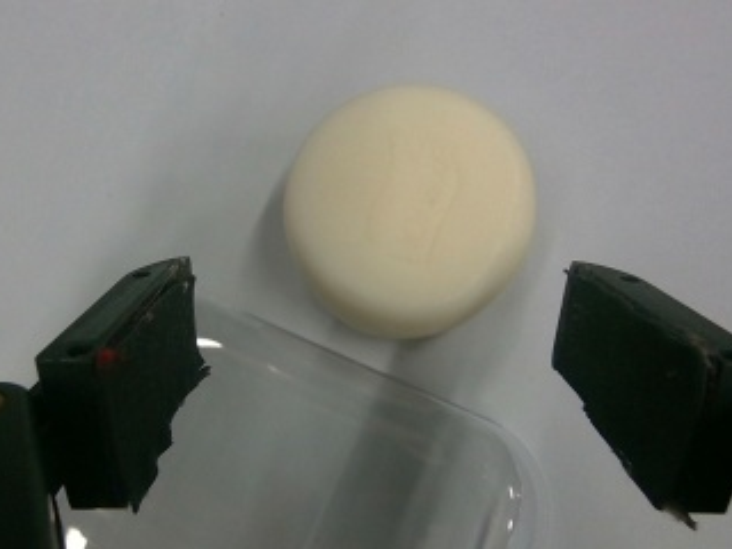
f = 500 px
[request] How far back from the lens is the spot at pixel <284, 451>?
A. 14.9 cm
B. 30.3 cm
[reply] A
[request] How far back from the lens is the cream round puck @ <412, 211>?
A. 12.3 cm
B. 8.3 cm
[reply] A
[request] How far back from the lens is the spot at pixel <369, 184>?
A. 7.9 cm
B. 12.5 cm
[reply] B
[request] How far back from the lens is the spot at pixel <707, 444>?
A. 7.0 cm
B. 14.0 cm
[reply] A
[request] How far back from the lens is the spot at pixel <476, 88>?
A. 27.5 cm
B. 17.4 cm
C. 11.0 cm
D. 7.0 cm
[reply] B
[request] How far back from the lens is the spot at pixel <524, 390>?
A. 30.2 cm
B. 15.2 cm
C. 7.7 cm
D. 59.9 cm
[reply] B
